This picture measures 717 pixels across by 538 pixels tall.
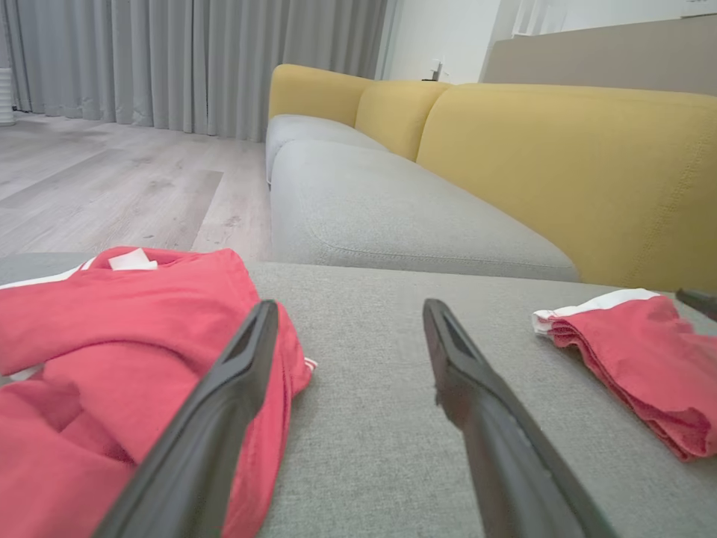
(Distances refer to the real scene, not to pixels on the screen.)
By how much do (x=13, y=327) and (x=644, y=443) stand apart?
0.371m

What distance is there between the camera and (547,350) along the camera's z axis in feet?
1.021

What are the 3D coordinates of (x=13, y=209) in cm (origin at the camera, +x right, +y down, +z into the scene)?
(-123.3, -21.5, 123.8)

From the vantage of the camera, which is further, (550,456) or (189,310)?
(189,310)

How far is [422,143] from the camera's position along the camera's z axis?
1.620m

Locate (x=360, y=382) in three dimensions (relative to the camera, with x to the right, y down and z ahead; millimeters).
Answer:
(1, 75, 235)

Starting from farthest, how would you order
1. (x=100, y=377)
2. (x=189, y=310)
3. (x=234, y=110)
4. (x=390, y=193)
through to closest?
(x=234, y=110)
(x=390, y=193)
(x=189, y=310)
(x=100, y=377)

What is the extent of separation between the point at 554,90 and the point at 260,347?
1151 mm

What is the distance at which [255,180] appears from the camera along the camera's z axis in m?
2.144

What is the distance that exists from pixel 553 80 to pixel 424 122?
514 mm

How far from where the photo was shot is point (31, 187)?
1458mm

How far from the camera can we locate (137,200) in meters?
1.519

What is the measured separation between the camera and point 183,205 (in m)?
1.571

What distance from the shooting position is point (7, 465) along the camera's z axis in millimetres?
118

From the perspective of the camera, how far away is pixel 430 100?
160.8 cm

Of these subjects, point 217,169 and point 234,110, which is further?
point 234,110

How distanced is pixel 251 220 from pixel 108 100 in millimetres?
2528

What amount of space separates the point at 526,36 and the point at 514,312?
5.255 ft

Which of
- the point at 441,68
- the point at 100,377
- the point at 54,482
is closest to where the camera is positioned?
the point at 54,482

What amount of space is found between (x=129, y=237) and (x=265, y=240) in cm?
45.5

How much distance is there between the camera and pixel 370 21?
10.797 feet

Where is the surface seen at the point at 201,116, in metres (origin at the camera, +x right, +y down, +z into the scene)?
(-1.411, -1.366, 3.268)

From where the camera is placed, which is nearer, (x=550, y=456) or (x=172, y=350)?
(x=550, y=456)
